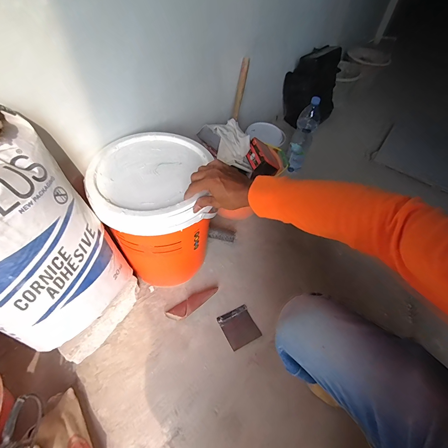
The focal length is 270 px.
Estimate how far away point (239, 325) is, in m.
0.81
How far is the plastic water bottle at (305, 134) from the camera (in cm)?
116.1
